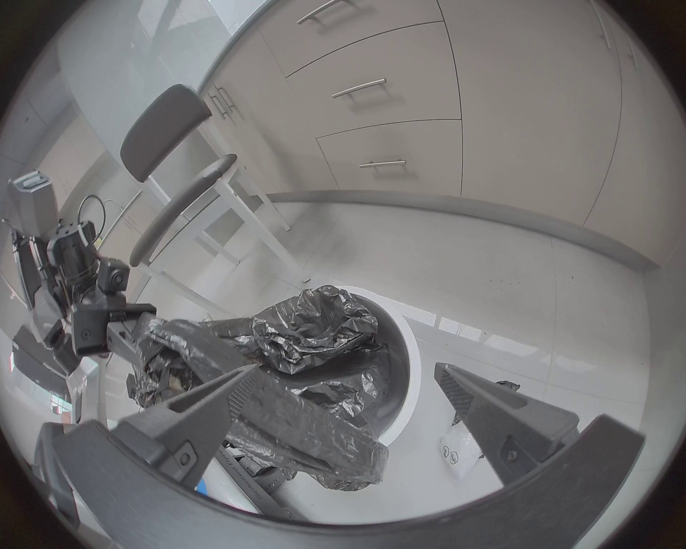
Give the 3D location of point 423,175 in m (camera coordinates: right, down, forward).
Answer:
(0.238, -0.288, 0.476)

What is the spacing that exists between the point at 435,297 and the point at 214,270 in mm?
1151

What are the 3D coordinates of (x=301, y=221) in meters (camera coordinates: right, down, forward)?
(-0.205, -0.269, 0.900)

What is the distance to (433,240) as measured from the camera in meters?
0.551

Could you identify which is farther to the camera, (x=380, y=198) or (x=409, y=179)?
(x=380, y=198)

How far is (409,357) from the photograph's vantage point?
0.184 m

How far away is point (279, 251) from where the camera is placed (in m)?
0.528

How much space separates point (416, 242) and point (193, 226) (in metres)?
0.635

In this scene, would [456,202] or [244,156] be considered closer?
[456,202]

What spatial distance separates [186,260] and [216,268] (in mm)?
499

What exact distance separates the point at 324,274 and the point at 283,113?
0.590 m

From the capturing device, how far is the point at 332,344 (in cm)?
19.6

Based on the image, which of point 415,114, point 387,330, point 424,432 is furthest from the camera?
point 415,114

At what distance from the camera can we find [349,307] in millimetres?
212

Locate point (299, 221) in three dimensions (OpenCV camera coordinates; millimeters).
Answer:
(-215, -268, 902)

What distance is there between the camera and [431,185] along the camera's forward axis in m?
0.486

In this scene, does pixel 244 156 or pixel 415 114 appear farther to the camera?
pixel 244 156

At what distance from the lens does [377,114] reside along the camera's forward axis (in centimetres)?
38.5

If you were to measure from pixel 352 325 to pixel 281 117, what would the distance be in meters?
0.726

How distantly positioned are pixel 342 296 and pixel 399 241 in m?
0.443

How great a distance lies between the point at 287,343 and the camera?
0.620 ft

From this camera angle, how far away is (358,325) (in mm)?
200

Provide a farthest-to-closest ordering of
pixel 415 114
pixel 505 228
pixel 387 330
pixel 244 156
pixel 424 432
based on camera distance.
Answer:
pixel 244 156, pixel 505 228, pixel 415 114, pixel 424 432, pixel 387 330
